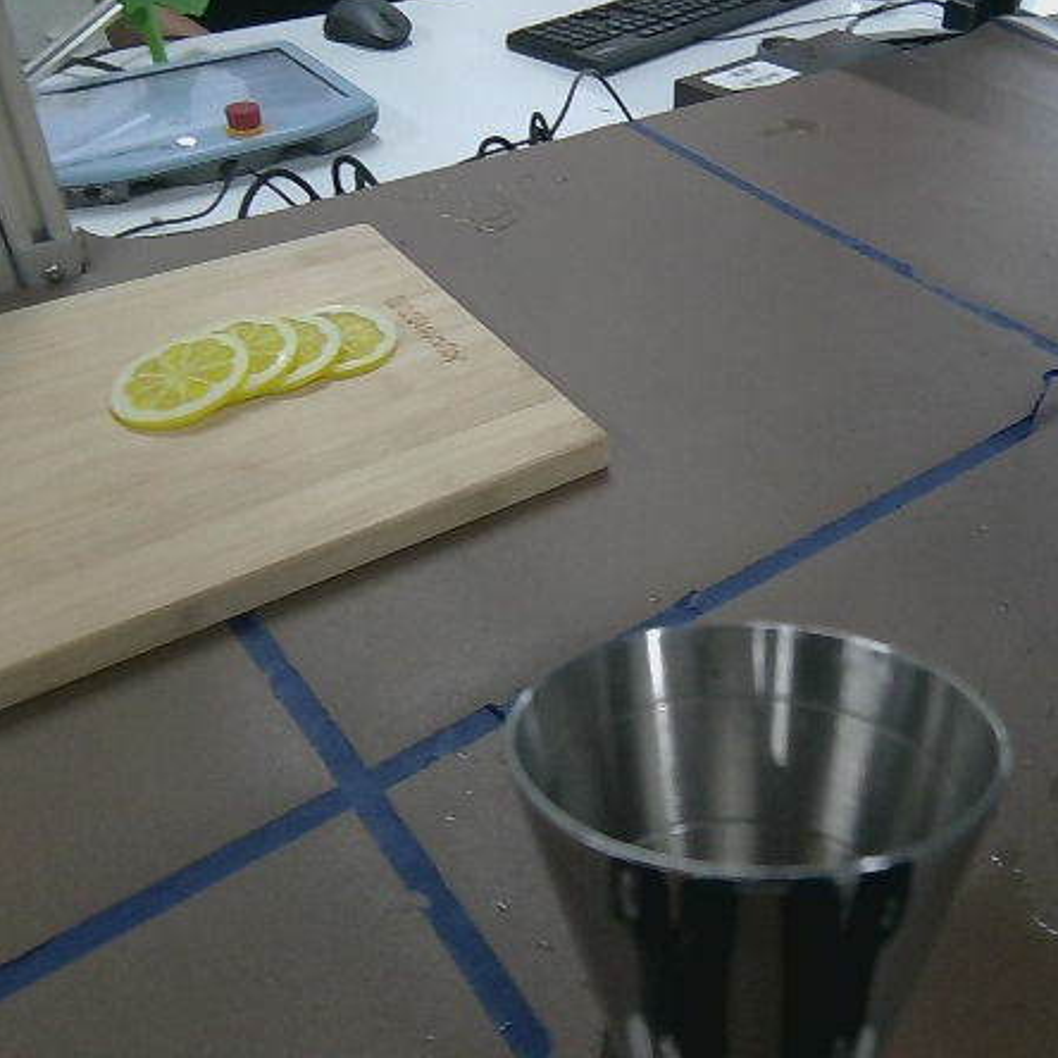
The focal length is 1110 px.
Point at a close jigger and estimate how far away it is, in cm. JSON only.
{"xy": [758, 801], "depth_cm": 13.9}
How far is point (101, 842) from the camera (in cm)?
32.2
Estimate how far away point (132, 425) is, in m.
0.450
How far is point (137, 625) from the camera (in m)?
0.372
